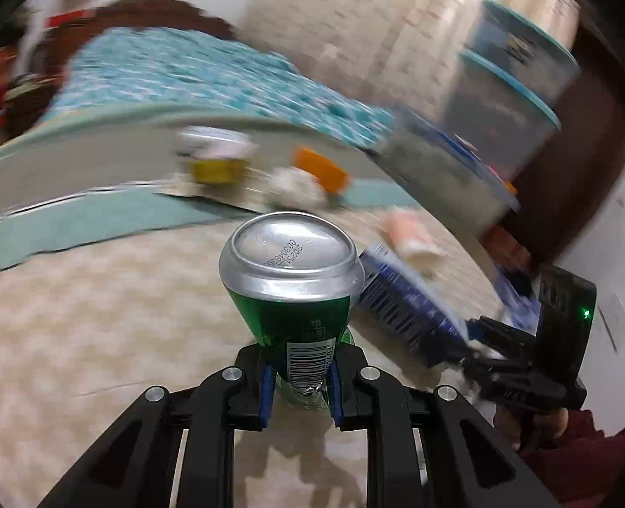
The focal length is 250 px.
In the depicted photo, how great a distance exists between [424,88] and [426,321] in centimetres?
142.9

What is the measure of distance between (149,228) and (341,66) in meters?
1.688

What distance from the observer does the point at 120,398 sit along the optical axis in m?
0.104

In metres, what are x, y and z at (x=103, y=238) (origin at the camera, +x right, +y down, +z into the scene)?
(-0.190, -0.017, 0.175)

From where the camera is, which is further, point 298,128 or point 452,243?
point 298,128

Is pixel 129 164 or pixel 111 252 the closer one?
pixel 111 252

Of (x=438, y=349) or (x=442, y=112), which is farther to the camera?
(x=442, y=112)

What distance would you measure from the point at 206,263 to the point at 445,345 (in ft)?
0.691

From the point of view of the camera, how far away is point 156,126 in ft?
1.221

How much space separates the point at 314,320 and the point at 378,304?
5.79 inches

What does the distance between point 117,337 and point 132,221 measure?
0.406 feet

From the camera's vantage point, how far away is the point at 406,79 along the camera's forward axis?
112.7 centimetres

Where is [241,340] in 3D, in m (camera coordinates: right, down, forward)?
(-0.052, 0.063, 0.173)

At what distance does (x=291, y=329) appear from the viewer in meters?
0.072

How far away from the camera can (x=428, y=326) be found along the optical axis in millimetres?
181

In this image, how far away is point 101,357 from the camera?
114 mm

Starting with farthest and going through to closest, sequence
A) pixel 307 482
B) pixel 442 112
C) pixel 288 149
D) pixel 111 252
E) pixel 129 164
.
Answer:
pixel 442 112 → pixel 288 149 → pixel 129 164 → pixel 111 252 → pixel 307 482

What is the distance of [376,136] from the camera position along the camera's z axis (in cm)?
85.0

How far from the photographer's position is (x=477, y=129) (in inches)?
23.02

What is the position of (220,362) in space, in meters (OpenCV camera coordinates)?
(-0.062, 0.074, 0.154)

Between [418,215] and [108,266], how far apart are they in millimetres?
525

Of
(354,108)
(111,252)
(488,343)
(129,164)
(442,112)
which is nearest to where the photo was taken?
(111,252)

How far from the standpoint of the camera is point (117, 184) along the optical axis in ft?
0.747
